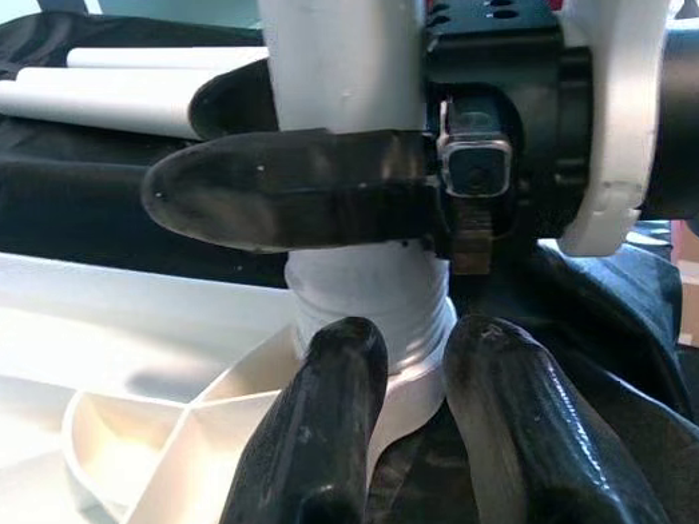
In the depth comparison of the spot at (491, 374) and the spot at (429, 102), the closer one is the spot at (491, 374).
Along the viewing axis, the spot at (304, 328) lies beyond the spot at (608, 171) by 5.5 cm.
The camera depth at the spot at (334, 99) is 11.3 cm.
The extra depth of the spot at (201, 407) over the spot at (626, 179) is 4.2 cm.
